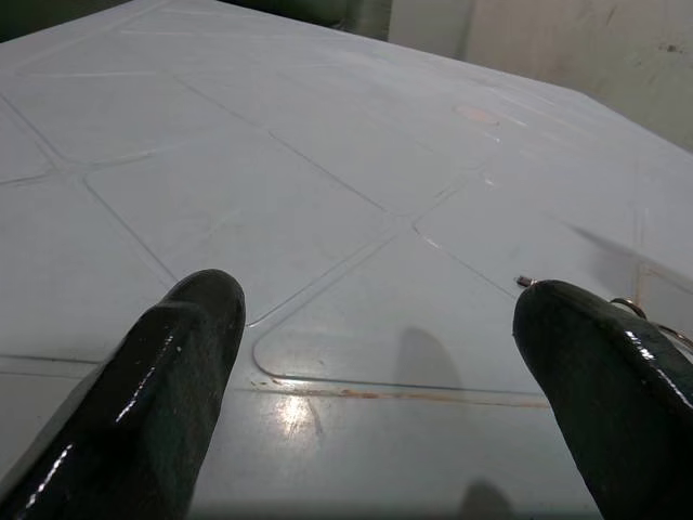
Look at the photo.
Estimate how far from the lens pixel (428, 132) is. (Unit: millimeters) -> 351 mm
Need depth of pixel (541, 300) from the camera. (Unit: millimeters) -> 92 mm
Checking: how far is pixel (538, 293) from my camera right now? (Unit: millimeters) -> 94 mm
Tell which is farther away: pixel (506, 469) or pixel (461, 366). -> pixel (461, 366)
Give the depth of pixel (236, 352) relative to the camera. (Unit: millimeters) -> 94 mm
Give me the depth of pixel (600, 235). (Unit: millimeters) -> 259 mm
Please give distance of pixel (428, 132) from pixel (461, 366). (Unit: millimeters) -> 253 mm
